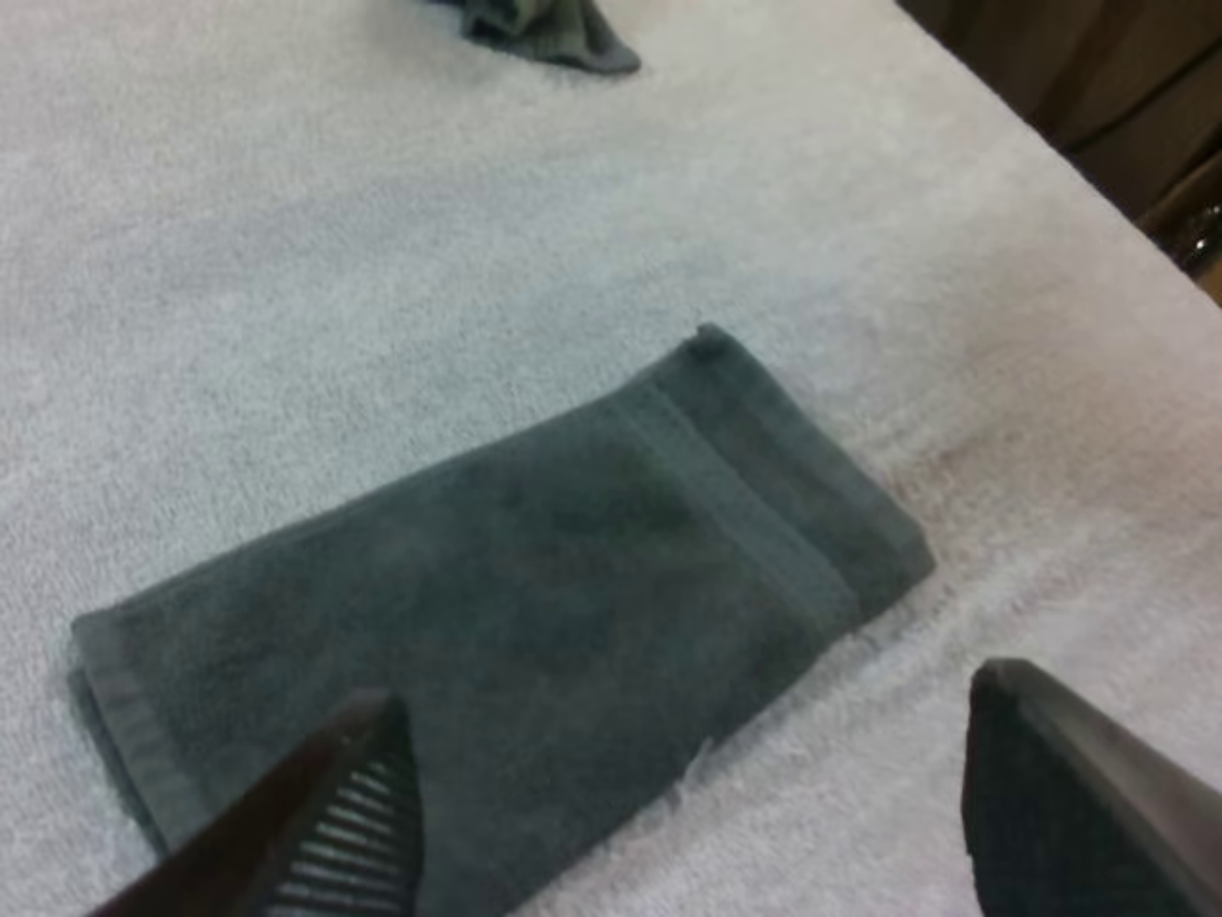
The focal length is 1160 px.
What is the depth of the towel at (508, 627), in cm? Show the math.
Actual span: about 13.0 cm
Opposite edges: (434, 468), (604, 834)
Span in pixels = sqrt((604 - 434)^2 + (834 - 468)^2) = 404 px
Depth = focal length * actual span / span in pixels = 1160 * 13.0 / 404 = 37.3 cm
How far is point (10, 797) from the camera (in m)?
0.300
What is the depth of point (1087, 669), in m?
0.422
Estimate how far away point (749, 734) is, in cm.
36.9
